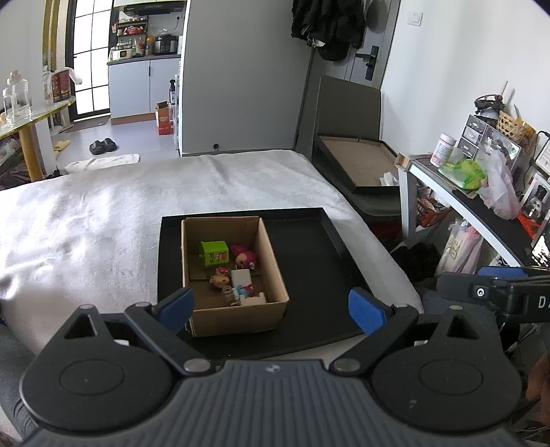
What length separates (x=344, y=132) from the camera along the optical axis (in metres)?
1.110

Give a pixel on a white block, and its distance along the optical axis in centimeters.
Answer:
(241, 276), 47.4 centimeters

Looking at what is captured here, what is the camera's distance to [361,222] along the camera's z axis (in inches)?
27.96

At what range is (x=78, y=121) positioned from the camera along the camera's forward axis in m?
2.423

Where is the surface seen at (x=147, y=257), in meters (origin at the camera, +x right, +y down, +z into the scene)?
(-0.267, 0.060, 0.506)

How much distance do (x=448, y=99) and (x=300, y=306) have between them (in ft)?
3.293

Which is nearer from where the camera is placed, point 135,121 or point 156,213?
point 156,213

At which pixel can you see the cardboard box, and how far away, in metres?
[237, 311], 0.352 metres

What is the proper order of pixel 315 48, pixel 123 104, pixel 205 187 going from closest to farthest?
pixel 205 187 → pixel 315 48 → pixel 123 104

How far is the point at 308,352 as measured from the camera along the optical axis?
405 mm

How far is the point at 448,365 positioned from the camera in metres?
0.050

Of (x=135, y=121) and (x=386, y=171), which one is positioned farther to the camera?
(x=135, y=121)

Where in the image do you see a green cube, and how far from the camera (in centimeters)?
(213,252), 47.3 centimeters

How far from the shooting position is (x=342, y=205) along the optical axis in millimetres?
761

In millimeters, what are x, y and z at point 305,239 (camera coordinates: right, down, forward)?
(83, 24, 624)

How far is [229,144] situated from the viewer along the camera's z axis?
190.0 cm

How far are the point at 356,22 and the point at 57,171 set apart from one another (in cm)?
233.2

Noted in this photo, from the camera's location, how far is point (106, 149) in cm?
182.4

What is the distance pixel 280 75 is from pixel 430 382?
78.22 inches

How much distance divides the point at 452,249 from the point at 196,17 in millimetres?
1865
